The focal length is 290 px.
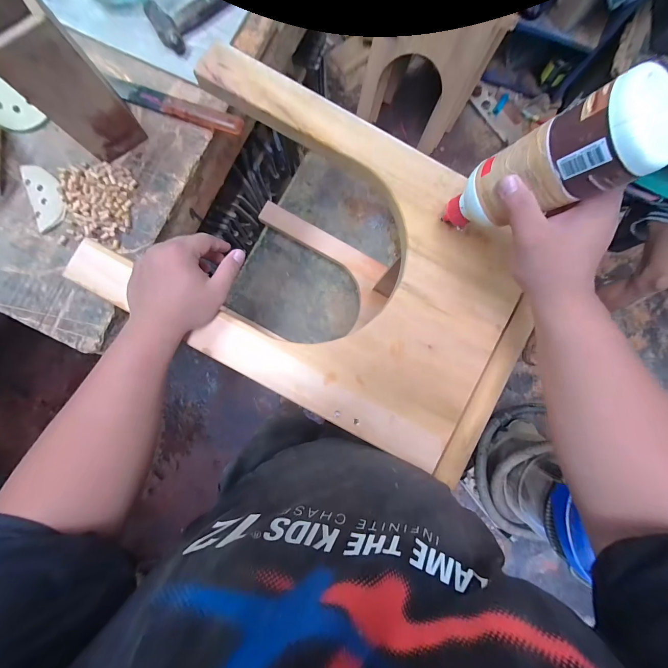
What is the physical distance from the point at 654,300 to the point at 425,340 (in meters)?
1.645

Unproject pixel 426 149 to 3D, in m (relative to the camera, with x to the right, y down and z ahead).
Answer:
(0.409, -0.811, 1.288)

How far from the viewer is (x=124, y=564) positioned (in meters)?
0.233

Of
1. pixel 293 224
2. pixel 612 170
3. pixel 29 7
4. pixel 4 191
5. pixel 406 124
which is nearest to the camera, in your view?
pixel 612 170

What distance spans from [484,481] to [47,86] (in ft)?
4.937

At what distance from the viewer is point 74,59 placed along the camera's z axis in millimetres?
373

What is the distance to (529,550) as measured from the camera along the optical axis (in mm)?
1211

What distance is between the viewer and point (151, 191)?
0.499 meters

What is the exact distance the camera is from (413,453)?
36.9 centimetres

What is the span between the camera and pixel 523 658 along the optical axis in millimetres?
149

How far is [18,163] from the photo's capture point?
509mm

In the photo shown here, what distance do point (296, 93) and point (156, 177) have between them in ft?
0.926

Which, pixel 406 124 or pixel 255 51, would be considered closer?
pixel 255 51

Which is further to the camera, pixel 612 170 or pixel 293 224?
pixel 293 224

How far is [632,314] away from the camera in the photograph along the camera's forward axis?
4.272 feet

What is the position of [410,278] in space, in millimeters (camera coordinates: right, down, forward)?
(101, -74, 387)

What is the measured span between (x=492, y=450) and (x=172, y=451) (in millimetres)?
1344

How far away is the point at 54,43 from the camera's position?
349 millimetres

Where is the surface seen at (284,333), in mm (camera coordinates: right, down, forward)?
(-137, -1, 810)

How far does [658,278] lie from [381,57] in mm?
1172

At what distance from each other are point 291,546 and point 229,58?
1.828 feet

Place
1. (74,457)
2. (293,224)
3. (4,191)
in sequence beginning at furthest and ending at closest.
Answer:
(293,224) → (4,191) → (74,457)
